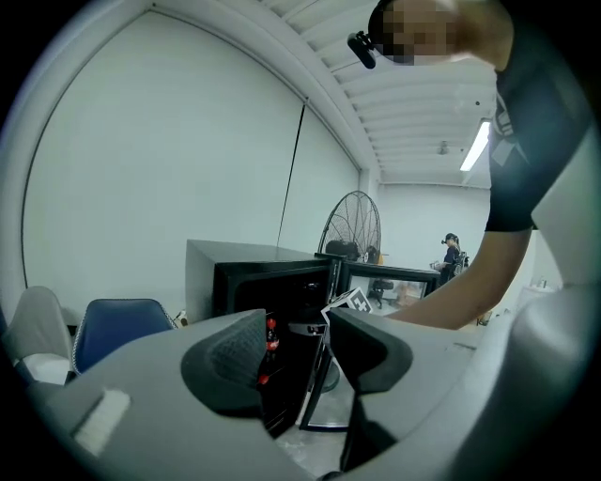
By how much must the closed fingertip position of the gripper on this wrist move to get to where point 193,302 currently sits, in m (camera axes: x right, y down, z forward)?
(-0.288, 0.113, 0.191)

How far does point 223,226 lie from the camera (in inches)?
32.12

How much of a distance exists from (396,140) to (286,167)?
2135 millimetres

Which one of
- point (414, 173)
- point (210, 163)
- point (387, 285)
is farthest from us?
point (414, 173)

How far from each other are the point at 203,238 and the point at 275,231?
0.558 m

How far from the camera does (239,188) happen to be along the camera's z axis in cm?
86.1

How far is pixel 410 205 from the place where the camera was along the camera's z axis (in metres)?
2.807

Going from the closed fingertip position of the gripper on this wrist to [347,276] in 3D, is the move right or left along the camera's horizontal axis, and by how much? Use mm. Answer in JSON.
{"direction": "right", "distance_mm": 135}

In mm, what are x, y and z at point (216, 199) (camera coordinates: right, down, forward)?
(-503, -239, 757)

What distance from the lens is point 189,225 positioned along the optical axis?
659 millimetres

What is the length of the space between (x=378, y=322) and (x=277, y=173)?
3.888 feet

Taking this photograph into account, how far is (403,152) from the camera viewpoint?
81.27 inches

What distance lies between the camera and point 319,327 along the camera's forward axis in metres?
0.286

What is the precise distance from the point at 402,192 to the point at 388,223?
2.836 ft

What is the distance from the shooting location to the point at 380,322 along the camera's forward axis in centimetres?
7.7

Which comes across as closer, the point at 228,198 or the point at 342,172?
the point at 228,198

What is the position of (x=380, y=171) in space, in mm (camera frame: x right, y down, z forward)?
(1888, -1616, 2913)

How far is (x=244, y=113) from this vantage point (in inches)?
29.75

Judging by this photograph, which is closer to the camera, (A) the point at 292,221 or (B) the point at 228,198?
(B) the point at 228,198

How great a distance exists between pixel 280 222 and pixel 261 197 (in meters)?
0.267

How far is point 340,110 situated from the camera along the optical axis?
4.424 ft

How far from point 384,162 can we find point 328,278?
3220mm

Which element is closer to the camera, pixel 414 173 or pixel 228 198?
pixel 228 198

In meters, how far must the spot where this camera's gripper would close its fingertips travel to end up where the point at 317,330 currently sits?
0.235

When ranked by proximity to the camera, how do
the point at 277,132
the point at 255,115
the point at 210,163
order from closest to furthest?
the point at 210,163 < the point at 255,115 < the point at 277,132

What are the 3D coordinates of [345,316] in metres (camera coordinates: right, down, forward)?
(0.033, 0.057, 0.096)

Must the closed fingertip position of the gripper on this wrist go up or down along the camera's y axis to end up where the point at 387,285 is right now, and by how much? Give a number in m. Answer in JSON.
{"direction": "down", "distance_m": 0.098}
